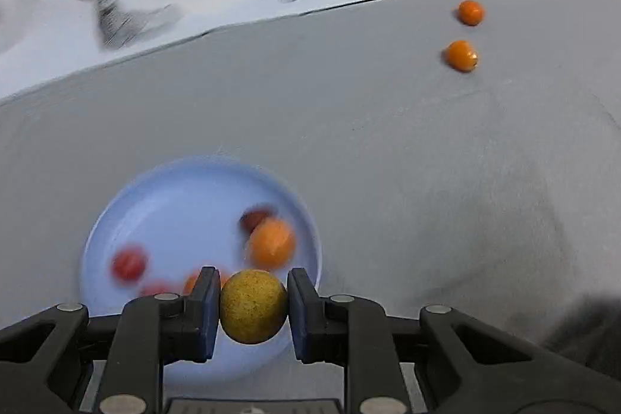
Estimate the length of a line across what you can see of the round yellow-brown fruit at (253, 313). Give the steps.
Real span ≈ 2.4 cm
Edge pixels: (253, 269), (253, 344)
Span in the image = 344 - 269 = 75 px
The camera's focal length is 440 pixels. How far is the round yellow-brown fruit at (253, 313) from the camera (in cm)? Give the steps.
Distance = focal length × real span / span in the image = 440 × 2.4 / 75 = 14.1 cm
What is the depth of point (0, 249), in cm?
39.0
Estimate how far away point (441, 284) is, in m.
0.346
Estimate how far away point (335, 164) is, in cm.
42.7
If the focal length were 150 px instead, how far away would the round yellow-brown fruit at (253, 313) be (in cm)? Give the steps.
Distance = focal length × real span / span in the image = 150 × 2.4 / 75 = 4.8 cm
